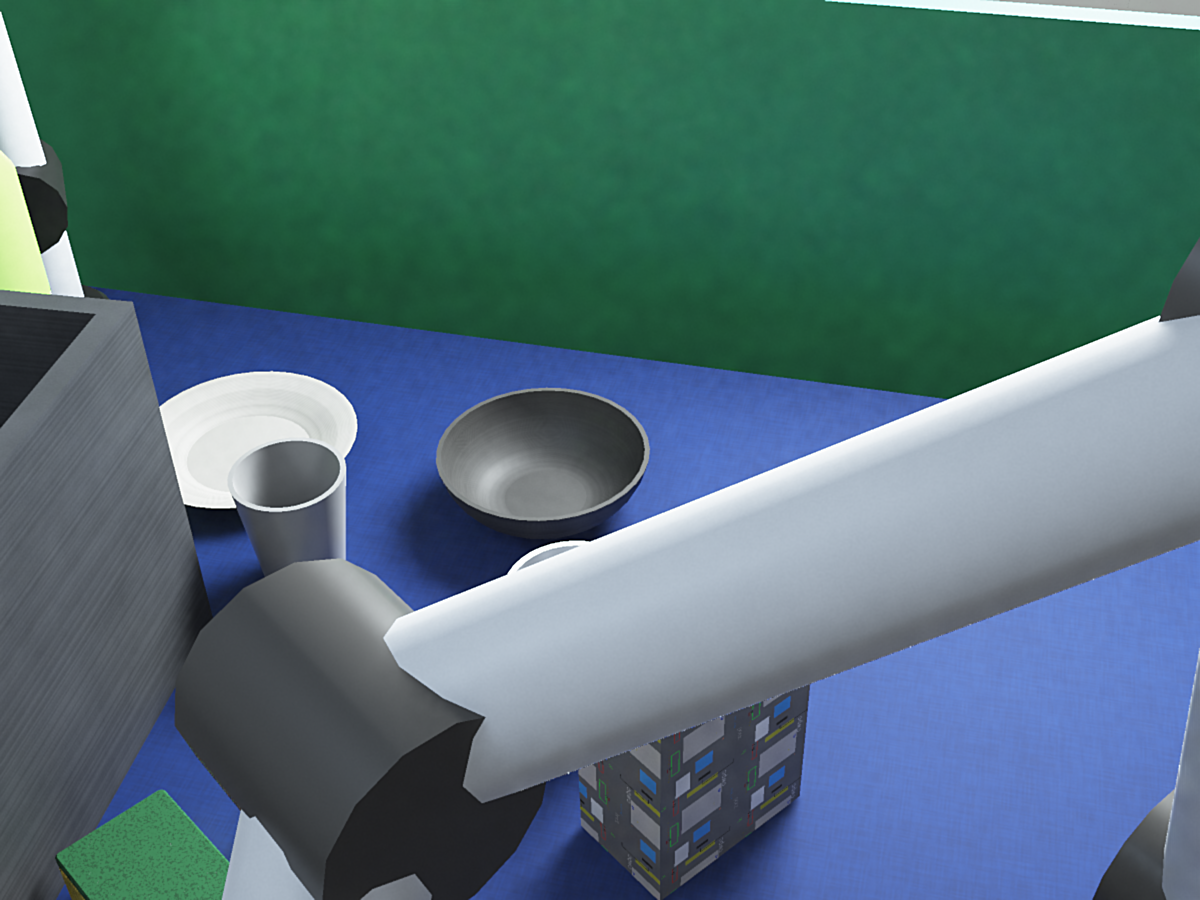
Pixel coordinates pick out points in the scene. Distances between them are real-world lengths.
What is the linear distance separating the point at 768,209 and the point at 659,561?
757mm

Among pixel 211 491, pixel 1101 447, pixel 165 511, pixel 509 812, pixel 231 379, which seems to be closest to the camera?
pixel 1101 447

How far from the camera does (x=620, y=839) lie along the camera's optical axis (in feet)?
2.380

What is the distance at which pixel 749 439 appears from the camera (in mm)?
1002

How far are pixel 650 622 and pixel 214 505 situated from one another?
630 mm

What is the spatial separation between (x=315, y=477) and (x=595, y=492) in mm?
178

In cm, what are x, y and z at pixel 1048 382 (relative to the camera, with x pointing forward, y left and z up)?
(34.8, -10.4, 1.6)

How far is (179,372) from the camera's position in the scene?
1077mm

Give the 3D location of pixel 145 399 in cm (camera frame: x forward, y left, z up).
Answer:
(76.7, 23.2, 2.6)

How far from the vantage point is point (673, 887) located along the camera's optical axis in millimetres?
723

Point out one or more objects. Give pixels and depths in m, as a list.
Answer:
- plate [245,423]: 1.021 m

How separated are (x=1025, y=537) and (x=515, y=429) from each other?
662 mm

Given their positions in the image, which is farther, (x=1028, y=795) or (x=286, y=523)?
(x=286, y=523)

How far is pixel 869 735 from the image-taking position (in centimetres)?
79.9

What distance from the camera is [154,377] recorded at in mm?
1073

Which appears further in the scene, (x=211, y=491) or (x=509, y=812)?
(x=211, y=491)

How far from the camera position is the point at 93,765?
0.753m

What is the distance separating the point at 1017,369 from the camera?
1.109 m
